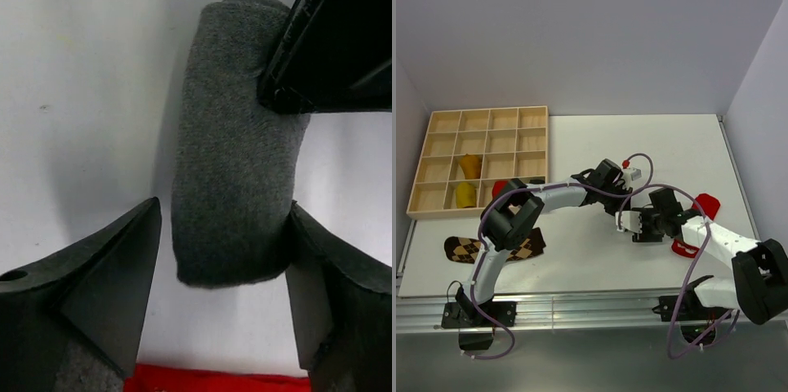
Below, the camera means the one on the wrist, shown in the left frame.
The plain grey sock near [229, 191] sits 3.0 cm from the gripper's fingertips.
